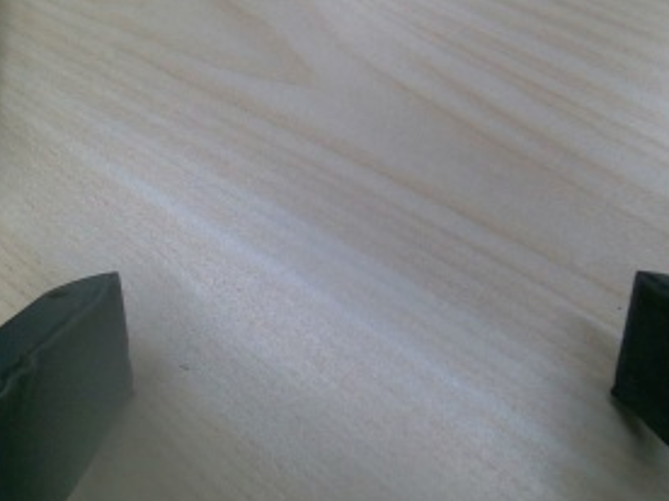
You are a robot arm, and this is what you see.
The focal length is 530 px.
Of the spot at x=316, y=296 and the spot at x=447, y=76, the one nearer the lens is the spot at x=316, y=296.
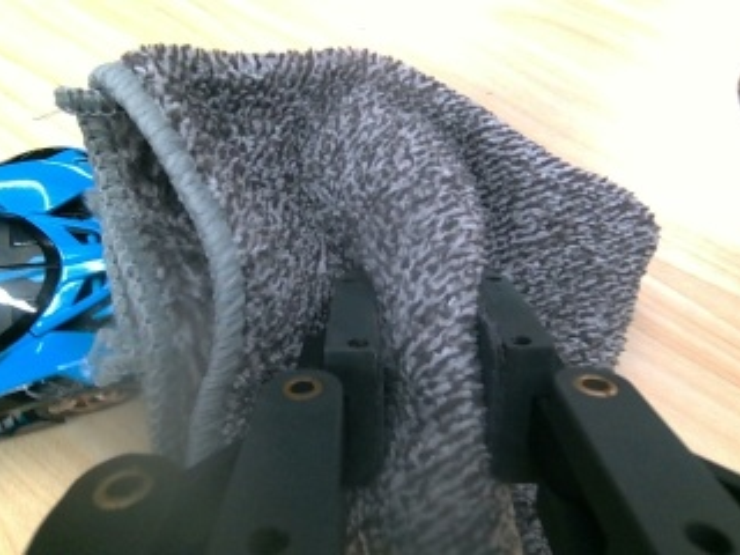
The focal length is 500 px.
Of the spot at x=729, y=26 and the spot at x=79, y=271, the one nearer the lens is the spot at x=79, y=271.
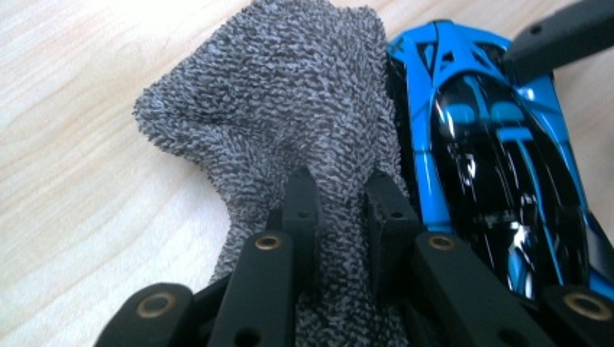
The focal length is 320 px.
Of the spot at x=162, y=117 and the spot at x=420, y=73, the one nearer the lens is the spot at x=162, y=117.
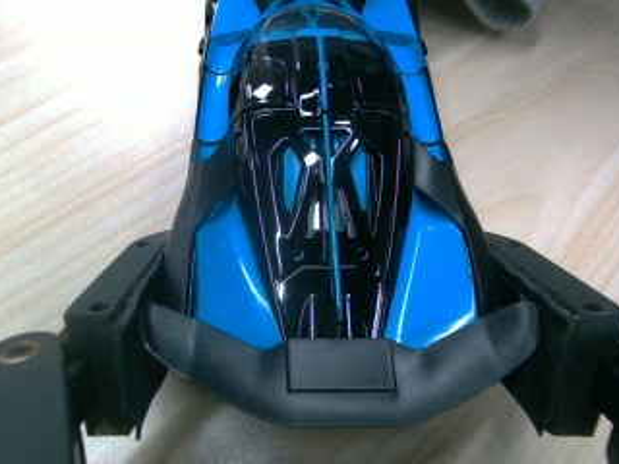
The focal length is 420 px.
Of the spot at x=132, y=134 and the car located at x=320, y=194, the one nearer the lens is the car located at x=320, y=194.
